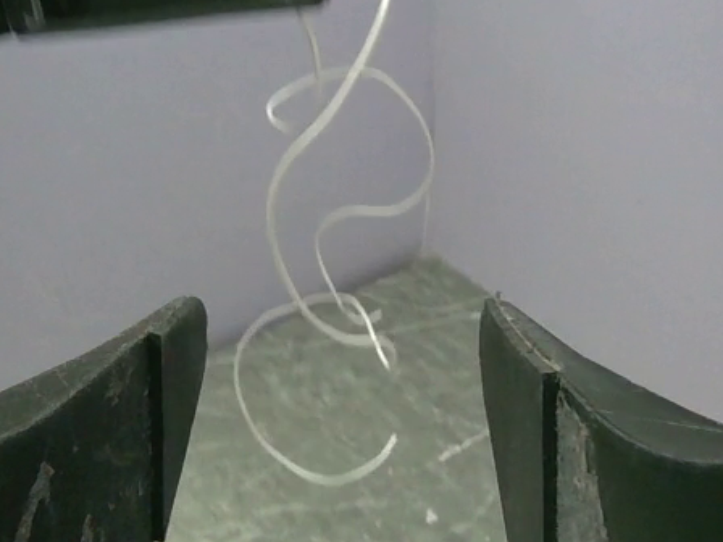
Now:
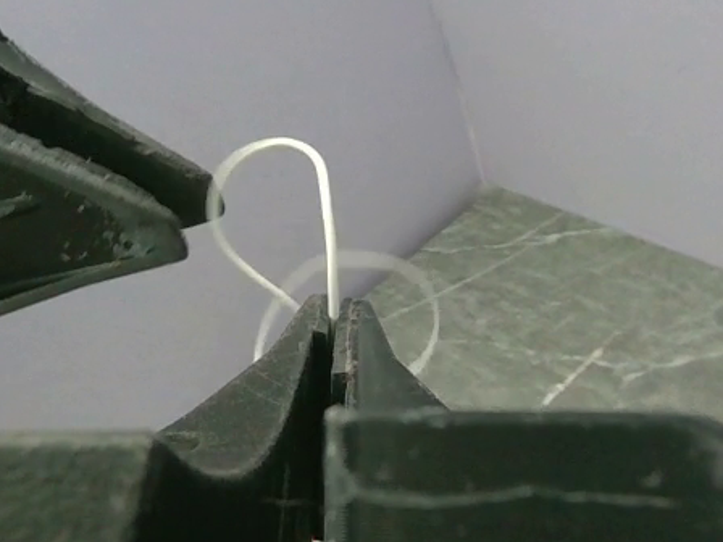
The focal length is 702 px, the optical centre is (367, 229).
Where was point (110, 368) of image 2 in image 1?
[34, 312]
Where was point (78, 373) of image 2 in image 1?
[1, 307]
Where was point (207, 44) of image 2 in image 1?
[235, 42]
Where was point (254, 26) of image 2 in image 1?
[280, 41]
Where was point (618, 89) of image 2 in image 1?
[577, 203]
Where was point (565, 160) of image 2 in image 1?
[508, 250]
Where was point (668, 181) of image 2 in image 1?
[595, 294]
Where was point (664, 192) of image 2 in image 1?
[587, 303]
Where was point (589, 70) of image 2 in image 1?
[557, 178]
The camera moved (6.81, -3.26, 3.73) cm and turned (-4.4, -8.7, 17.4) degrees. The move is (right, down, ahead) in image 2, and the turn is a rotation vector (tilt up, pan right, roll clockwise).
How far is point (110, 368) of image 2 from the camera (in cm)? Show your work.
Same point in image 1: (34, 312)
Lens distortion: small
Without the rotation = (34, 312) rotated by (4.4, 8.7, -17.4) degrees = (187, 329)
Parallax in x = 187 - 110 = 77 px
Pixels from centre = 187 - 367 = -180 px
Depth = (focal length * move right - pixels from centre * move ahead) / parallax = (702 * 6.81 - (-180) * 3.73) / 77 = (4780.62 - (-671.4)) / 77 = 5452.02 / 77 = 70.8 cm
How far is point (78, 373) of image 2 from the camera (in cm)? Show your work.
Same point in image 1: (1, 307)
Lens distortion: small
Without the rotation = (1, 307) rotated by (4.4, 8.7, -17.4) degrees = (158, 333)
Parallax in x = 158 - 78 = 80 px
Pixels from centre = 158 - 367 = -209 px
Depth = (focal length * move right - pixels from centre * move ahead) / parallax = (702 * 6.81 - (-209) * 3.73) / 80 = (4780.62 - (-779.57)) / 80 = 5560.19 / 80 = 69.5 cm
